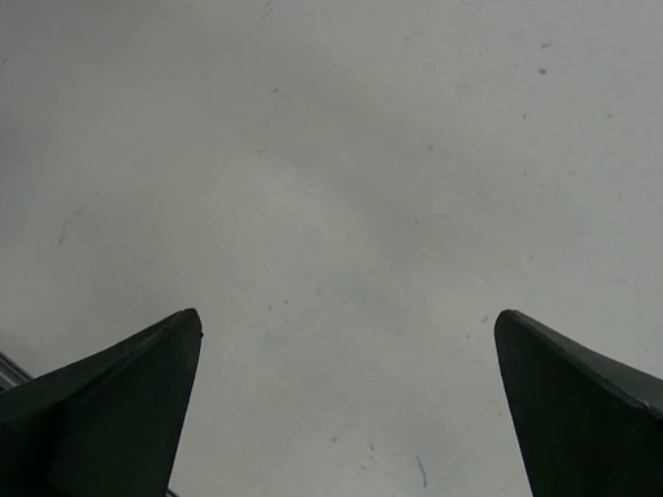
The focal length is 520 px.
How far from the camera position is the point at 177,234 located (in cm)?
48.1

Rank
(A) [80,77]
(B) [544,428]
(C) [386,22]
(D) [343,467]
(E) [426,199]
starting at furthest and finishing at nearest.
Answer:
(A) [80,77], (C) [386,22], (E) [426,199], (D) [343,467], (B) [544,428]

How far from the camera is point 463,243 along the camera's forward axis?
1.442 ft

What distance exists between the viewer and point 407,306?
435 millimetres

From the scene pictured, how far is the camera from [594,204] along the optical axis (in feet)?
1.41

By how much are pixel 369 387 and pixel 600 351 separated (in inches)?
7.52

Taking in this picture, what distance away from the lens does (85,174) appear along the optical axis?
509mm

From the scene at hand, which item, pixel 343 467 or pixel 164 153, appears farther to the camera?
pixel 164 153

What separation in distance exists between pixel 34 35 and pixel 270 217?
334 millimetres

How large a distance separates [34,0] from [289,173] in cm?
35.3

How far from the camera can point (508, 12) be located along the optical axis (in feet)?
1.57

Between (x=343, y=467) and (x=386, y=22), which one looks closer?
(x=343, y=467)

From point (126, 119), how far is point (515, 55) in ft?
1.24

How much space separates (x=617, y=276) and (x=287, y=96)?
336 mm

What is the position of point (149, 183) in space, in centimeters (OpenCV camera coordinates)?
(-17.2, -6.1, 49.6)

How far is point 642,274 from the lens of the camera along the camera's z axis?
412 millimetres

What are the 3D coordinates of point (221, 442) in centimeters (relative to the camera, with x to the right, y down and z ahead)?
(-9.3, 16.5, 43.7)

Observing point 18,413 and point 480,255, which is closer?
point 18,413

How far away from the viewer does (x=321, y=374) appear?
43.5 centimetres

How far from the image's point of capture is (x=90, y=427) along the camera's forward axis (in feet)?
0.29

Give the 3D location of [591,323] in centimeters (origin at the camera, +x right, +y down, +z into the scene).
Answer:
(21.3, 6.2, 41.0)

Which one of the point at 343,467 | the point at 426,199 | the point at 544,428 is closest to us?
the point at 544,428

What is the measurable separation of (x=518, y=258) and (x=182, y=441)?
12.89 inches
